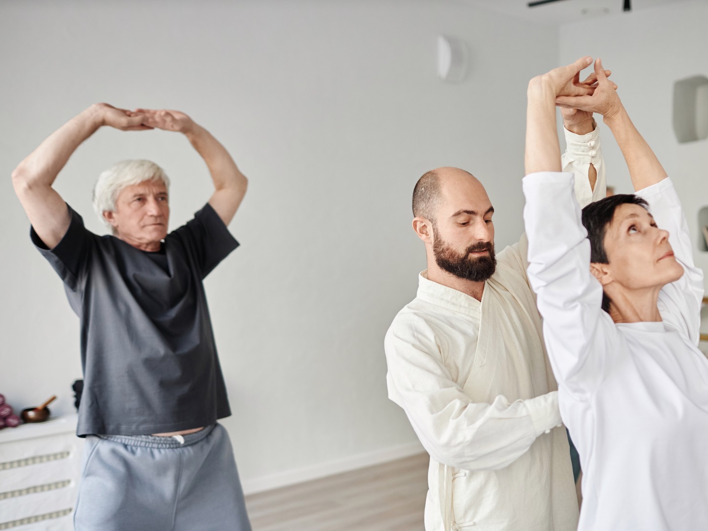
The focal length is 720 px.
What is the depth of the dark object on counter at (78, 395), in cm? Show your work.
Edge pixels: (80, 379), (75, 408)
Real size: about 14.2 cm
Apparent size = sqrt((80 - 75)^2 + (408 - 379)^2) = 29 px
Distance = focal length * real size / apparent size = 720 * 14.2 / 29 = 352.6 cm
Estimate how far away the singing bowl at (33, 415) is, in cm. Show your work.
Edge pixels: (20, 415), (50, 414)
Real size: about 13.8 cm
Apparent size = sqrt((50 - 20)^2 + (415 - 414)^2) = 30 px
Distance = focal length * real size / apparent size = 720 * 13.8 / 30 = 331.2 cm
